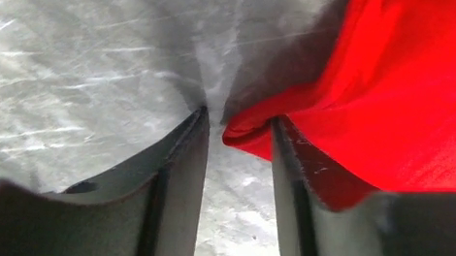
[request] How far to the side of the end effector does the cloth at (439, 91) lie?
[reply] Approximately 8 cm to the right.
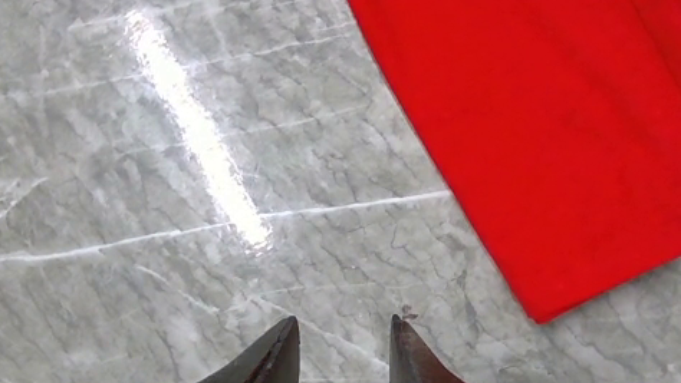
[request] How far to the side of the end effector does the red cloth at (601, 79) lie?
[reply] Approximately 10 cm to the right.
